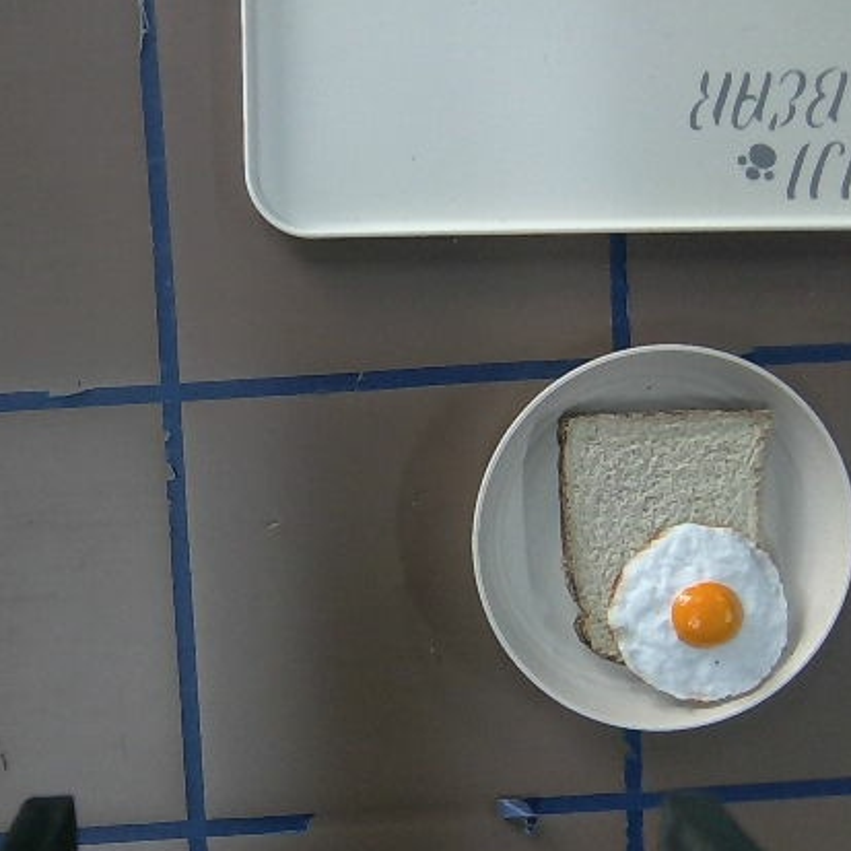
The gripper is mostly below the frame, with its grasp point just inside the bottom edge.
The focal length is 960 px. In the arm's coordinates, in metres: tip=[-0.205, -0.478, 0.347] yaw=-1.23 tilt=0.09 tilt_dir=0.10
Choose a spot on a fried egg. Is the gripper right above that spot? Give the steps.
Fried egg: at (699, 608)
Where the gripper would land: (301, 567)
Offset right in the picture ≈ 0.202 m
Offset up in the picture ≈ -0.022 m
Picture right, in the arm's axes = (cos(yaw), sin(yaw)) = (cos(-1.23), sin(-1.23)) = (0.334, -0.942)
Picture up, in the arm's axes = (-sin(yaw), cos(yaw)) = (0.942, 0.334)
Move = offset right · picture right + offset up · picture up = 0.202 · (0.334, -0.942) + (-0.022) · (0.942, 0.334) = (0.047, -0.198) m
Target = tip + move = (-0.205, -0.478) + (0.047, -0.198) = (-0.158, -0.676) m
Length of the move = √(0.047² + (-0.198)²) = 0.204 m
Lined up (within 0.02 m)? 0.204 ≥ 0.02, so no
